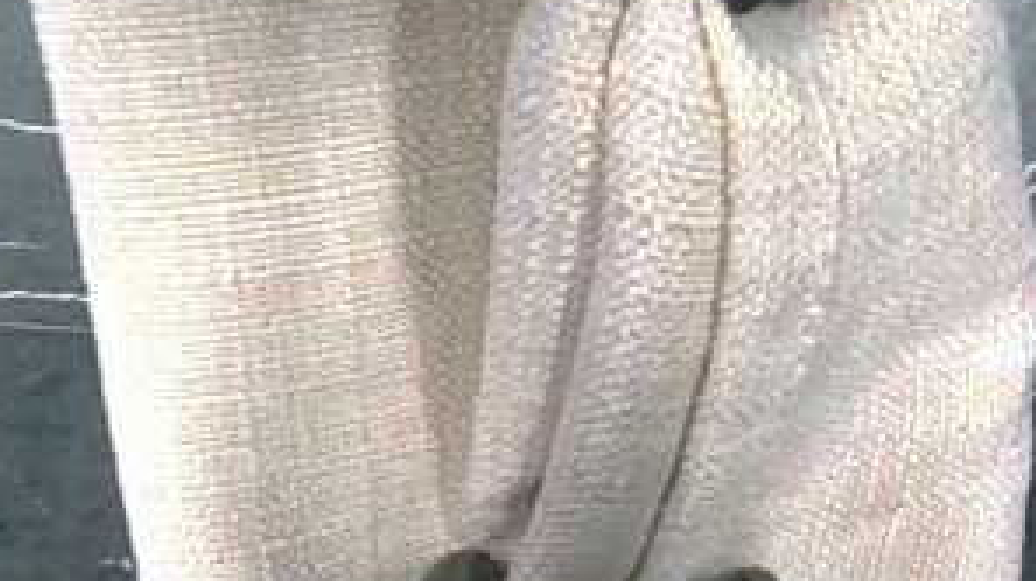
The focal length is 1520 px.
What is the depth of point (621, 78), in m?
0.104
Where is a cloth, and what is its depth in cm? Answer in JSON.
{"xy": [561, 246], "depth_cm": 11.2}
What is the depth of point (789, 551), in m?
0.142
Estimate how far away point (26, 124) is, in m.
0.145
